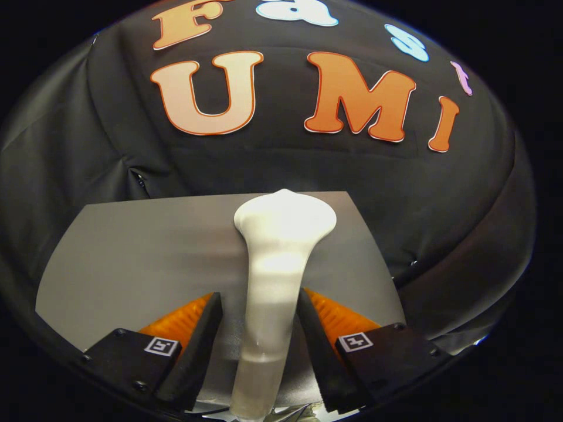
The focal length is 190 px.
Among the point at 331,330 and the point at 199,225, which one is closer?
the point at 331,330

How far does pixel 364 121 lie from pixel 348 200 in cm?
40.4

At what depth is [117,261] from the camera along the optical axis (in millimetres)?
162

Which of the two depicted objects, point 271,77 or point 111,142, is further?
point 111,142

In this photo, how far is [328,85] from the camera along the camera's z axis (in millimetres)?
423

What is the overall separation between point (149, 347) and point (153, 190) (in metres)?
0.88

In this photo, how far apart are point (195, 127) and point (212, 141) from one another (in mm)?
85

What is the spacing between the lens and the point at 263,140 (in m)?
0.58

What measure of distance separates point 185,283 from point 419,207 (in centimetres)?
92.9

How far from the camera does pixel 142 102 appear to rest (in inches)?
17.62

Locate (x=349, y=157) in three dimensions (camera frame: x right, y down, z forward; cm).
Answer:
(23.3, -20.6, 59.7)

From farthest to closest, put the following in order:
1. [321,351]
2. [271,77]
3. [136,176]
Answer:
[136,176] > [271,77] > [321,351]

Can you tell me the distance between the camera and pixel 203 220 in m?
0.22

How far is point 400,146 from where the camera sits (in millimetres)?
541

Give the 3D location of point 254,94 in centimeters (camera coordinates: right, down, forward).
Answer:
(-6.5, -39.7, 46.6)

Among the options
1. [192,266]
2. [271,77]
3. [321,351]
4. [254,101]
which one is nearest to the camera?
[321,351]

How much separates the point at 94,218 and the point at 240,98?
0.53 metres

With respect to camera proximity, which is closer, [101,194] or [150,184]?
[101,194]

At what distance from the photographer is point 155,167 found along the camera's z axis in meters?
0.66

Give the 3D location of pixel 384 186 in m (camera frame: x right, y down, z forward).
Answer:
(0.400, -0.110, 0.662)

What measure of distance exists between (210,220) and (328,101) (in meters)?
0.51

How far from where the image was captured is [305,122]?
1.721ft

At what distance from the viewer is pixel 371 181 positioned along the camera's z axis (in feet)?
2.14
